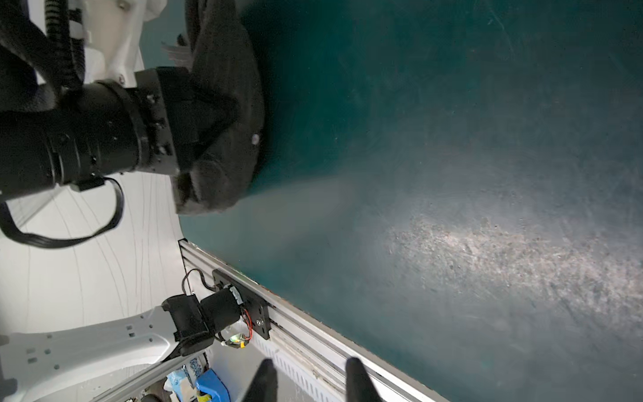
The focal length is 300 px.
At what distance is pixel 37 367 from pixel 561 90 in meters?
0.500

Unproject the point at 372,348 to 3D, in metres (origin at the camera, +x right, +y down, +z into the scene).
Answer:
(0.054, 0.149, 0.324)

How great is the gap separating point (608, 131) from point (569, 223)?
0.050 metres

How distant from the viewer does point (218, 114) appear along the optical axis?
27.6 cm

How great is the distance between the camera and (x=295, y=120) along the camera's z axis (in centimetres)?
32.6

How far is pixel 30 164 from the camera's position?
0.541 ft

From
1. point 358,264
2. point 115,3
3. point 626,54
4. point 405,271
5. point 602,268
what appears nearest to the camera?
point 626,54

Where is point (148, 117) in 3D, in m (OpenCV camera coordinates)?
(-0.126, -0.057, 0.209)

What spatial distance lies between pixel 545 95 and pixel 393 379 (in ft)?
0.881

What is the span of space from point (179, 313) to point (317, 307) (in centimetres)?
23.8

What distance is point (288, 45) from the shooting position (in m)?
0.307

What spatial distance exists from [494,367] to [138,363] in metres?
0.425

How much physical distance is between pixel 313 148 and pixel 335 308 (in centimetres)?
17.7

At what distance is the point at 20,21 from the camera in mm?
134

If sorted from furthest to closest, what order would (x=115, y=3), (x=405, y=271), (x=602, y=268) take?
(x=405, y=271), (x=115, y=3), (x=602, y=268)

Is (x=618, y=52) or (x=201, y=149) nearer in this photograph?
(x=618, y=52)

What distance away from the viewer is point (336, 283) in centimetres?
34.0

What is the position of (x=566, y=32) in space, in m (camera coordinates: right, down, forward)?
(0.126, -0.081, 0.164)

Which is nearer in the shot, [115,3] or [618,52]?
[618,52]

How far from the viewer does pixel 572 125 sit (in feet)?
0.560

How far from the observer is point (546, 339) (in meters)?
0.203

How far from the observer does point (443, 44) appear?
206mm

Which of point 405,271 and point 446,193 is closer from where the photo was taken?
point 446,193
